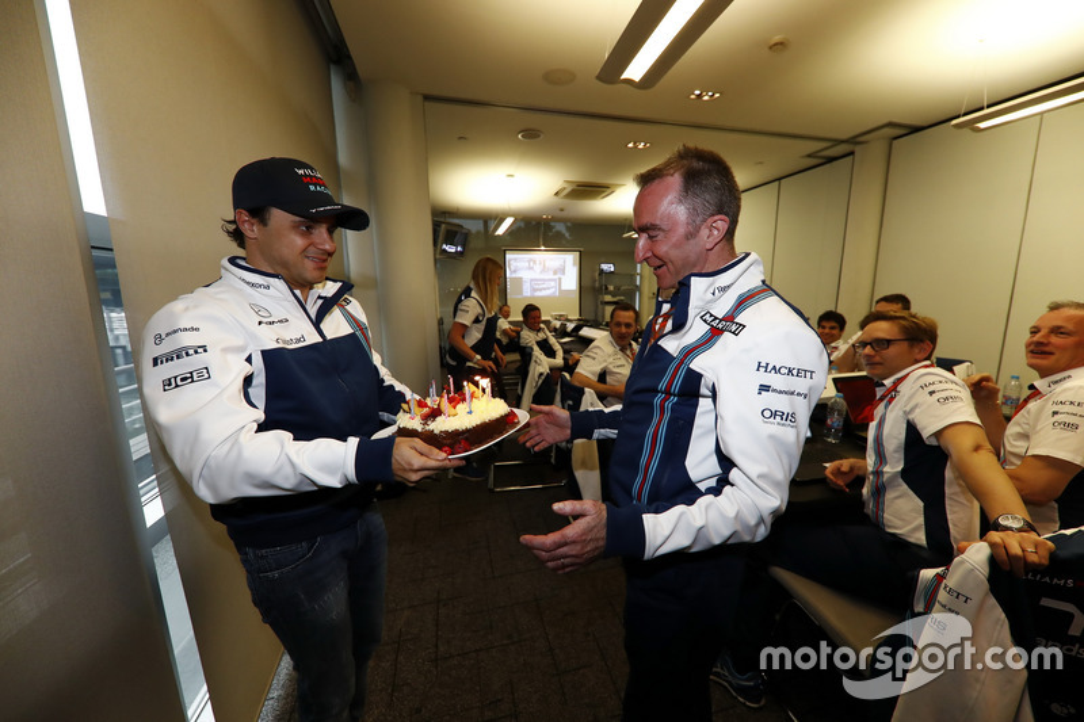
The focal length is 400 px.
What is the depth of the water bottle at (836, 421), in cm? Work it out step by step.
Opposite edges: (839, 394), (831, 443)
Real size ≈ 30.7 cm
Apparent size = √((839 - 831)² + (443 - 394)²) = 50 px
Distance = focal length · real size / apparent size = 400 · 30.7 / 50 = 245.6 cm
